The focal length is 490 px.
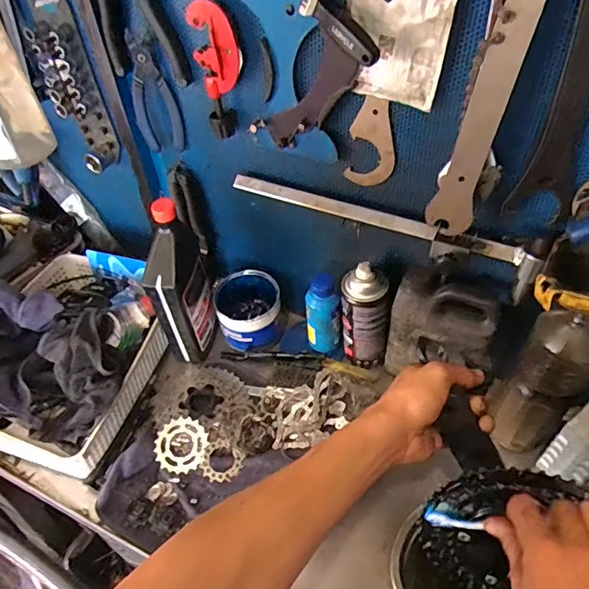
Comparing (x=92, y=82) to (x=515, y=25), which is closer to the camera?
(x=515, y=25)

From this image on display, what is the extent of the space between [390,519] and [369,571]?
0.067 metres

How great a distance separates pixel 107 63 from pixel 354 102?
0.342m

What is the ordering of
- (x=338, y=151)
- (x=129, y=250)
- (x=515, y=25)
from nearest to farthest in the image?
(x=515, y=25), (x=338, y=151), (x=129, y=250)

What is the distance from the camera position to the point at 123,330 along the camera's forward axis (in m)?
0.721

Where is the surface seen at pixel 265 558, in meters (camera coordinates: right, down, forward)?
(-0.021, 0.187, 0.348)

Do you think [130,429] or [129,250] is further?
[129,250]

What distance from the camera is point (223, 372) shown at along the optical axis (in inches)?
29.58

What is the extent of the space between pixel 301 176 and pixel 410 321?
0.230m

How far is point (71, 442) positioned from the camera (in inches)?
24.96

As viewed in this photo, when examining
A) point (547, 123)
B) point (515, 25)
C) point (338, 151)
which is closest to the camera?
point (515, 25)

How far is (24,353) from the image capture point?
0.727 metres

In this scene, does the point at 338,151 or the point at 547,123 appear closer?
the point at 547,123

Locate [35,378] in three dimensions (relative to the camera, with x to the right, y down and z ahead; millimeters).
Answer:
(-368, 120, 702)

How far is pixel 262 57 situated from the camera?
1.767 feet

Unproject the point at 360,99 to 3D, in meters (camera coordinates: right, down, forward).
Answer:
(0.071, -0.211, 0.532)

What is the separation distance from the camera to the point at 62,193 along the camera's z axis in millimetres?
907

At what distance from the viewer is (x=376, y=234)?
66.2 cm

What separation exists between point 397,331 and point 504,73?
33.3 cm

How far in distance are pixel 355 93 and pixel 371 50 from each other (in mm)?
80

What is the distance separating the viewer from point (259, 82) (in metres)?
0.557

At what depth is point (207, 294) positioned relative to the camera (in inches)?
29.93

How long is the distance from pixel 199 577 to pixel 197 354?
0.467 metres
